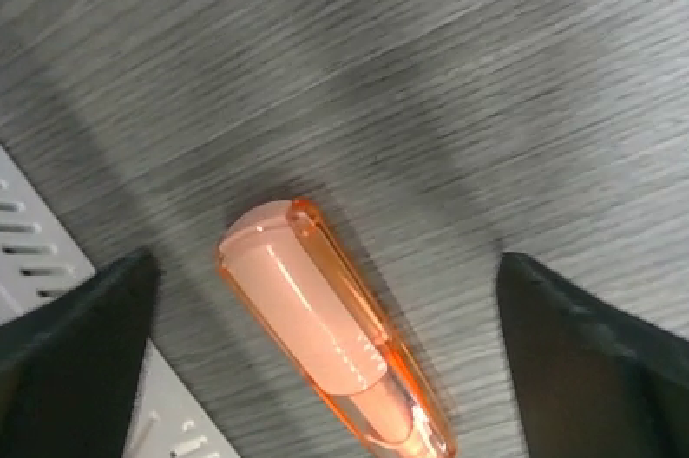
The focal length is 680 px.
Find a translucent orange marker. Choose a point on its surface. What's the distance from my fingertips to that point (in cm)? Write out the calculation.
Where the fingertips would meet: at (333, 259), depth ~ 14.9 cm
Translucent orange marker: at (280, 257), depth ~ 14.8 cm
Forward = object depth - fingertip depth = 14.8 - 14.9 = -0.1 cm
Right of the fingertips ~ -1.1 cm
Down from the fingertips ~ 0.0 cm
Straight-line distance = sqrt(forward**2 + right**2 + down**2) = sqrt((-0.1)**2 + (-1.1)**2 + 0.0**2) = 1.1 cm
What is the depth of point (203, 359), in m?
0.184
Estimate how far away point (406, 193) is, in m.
0.153
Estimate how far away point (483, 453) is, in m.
0.184
